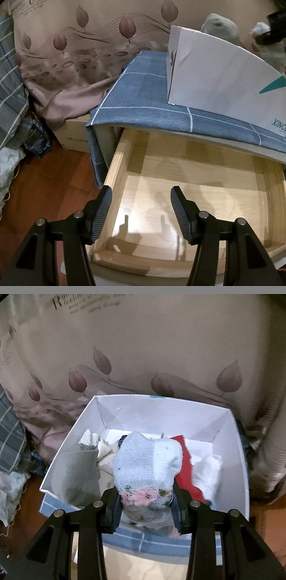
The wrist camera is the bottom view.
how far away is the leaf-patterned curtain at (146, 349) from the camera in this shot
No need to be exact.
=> 220 mm
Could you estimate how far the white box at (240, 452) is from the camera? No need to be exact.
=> 168 mm
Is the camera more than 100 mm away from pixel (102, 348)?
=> Yes
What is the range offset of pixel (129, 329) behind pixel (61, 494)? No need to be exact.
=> 67 mm
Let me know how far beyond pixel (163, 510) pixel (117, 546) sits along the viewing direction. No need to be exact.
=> 95 mm
